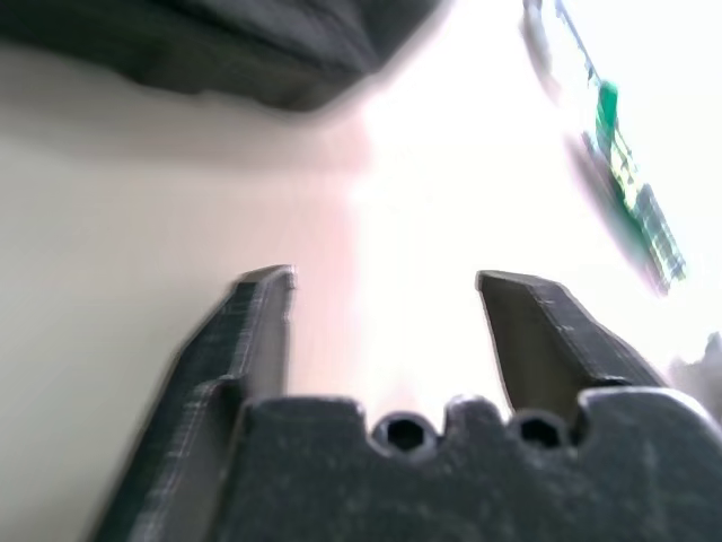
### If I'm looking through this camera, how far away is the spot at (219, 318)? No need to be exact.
3 inches

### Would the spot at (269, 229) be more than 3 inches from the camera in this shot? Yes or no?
Yes

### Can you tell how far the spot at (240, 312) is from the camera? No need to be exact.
3 inches

